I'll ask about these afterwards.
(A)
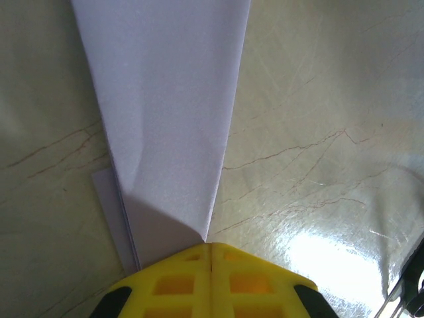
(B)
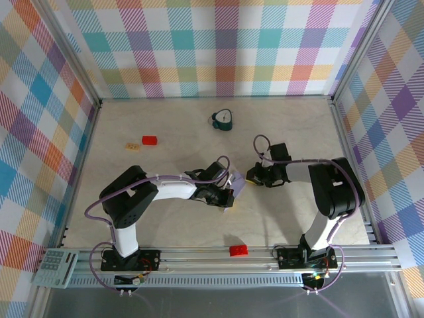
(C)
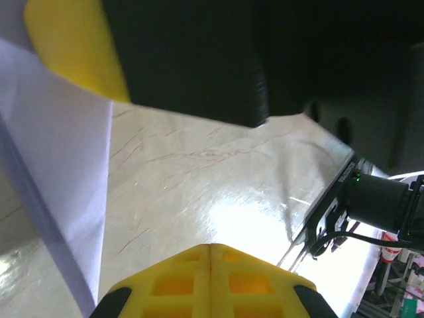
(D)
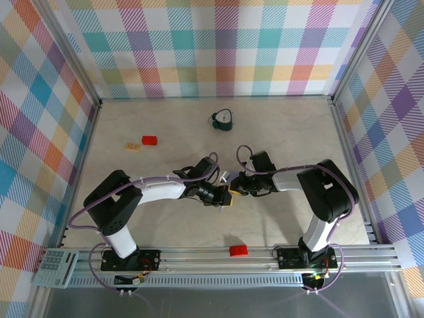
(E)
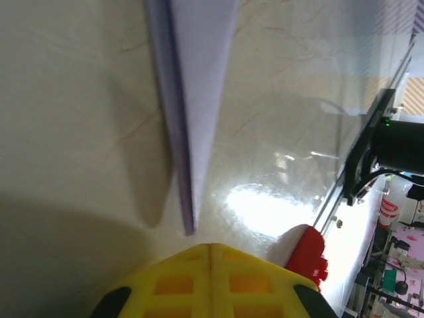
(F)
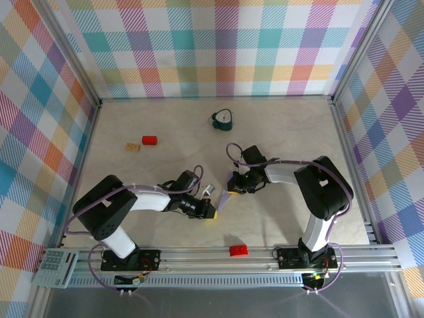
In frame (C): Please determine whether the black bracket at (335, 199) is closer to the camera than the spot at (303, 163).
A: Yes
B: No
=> B
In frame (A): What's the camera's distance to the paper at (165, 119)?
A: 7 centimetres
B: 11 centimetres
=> A
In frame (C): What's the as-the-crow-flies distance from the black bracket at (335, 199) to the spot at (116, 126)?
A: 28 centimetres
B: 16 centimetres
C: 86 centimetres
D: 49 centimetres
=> A
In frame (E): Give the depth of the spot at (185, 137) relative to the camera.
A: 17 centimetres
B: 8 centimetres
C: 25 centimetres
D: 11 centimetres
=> B
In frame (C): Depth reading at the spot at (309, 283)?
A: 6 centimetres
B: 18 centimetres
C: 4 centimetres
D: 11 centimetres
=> A
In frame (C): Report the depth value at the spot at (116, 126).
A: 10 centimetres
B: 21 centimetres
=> A
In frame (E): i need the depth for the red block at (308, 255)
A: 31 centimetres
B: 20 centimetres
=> B
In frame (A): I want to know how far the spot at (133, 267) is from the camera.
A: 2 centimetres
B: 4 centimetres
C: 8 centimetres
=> C
